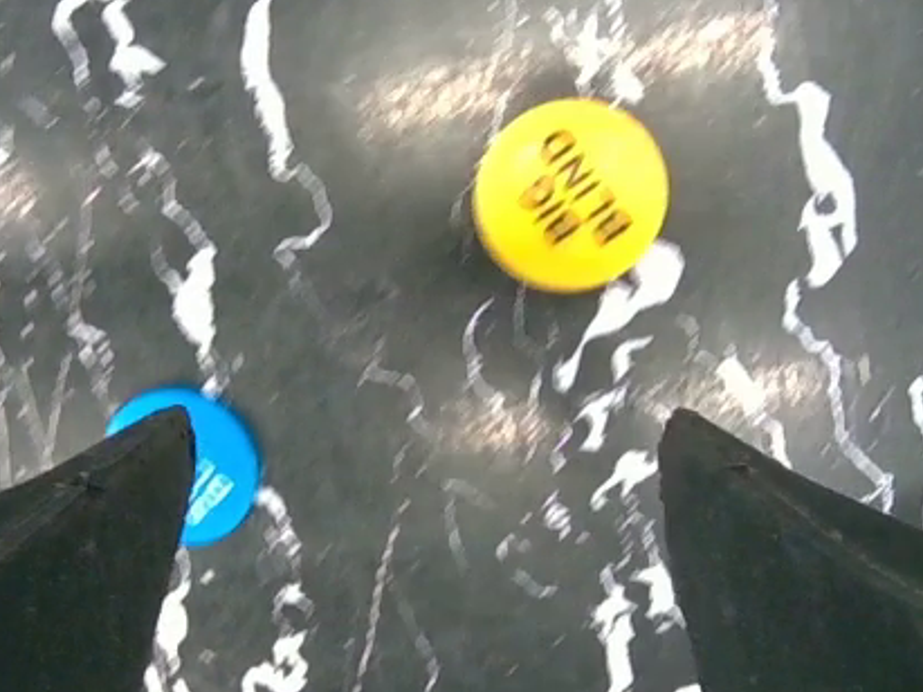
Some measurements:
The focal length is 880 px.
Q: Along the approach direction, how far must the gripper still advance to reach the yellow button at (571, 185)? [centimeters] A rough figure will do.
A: 9 cm
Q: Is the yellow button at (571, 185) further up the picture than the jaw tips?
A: yes
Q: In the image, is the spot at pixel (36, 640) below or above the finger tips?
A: below
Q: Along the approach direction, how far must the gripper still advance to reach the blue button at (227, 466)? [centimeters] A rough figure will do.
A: 6 cm
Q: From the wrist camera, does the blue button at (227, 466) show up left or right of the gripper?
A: left
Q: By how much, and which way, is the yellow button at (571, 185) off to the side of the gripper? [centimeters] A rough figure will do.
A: right by 4 cm
